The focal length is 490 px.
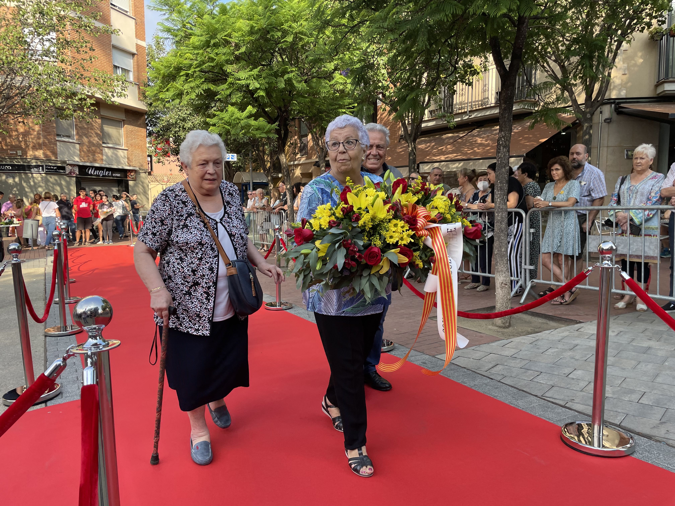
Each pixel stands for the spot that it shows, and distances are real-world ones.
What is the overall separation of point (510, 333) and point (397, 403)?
229 centimetres

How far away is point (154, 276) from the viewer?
2881 mm

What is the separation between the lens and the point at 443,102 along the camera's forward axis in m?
20.4

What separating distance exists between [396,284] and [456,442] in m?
1.27

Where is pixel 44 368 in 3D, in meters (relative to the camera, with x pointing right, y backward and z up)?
(-2.85, -4.73, -1.12)

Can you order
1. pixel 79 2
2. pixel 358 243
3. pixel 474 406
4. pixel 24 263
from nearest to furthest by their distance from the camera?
pixel 358 243 < pixel 474 406 < pixel 24 263 < pixel 79 2

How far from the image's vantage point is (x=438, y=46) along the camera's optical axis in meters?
5.33

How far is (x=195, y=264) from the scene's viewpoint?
299 centimetres

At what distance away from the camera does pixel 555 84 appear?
7160 mm

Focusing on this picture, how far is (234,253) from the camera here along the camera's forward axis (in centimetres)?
316

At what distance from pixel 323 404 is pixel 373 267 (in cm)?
150

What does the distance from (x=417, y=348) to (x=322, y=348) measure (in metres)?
1.05

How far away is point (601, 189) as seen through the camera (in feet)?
22.1

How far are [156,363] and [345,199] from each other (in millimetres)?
3110

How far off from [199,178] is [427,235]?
1.44 meters

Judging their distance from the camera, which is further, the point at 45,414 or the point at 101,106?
the point at 101,106

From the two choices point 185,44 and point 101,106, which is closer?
point 185,44

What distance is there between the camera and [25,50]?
1592 centimetres

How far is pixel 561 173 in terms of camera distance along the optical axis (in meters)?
6.85

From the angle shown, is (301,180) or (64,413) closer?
(64,413)

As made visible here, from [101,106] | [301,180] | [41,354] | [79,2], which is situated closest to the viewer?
[41,354]

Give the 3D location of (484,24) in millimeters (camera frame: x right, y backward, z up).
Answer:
(1462, -4828, 2273)

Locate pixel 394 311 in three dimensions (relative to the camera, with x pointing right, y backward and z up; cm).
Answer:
(81, -688, -83)
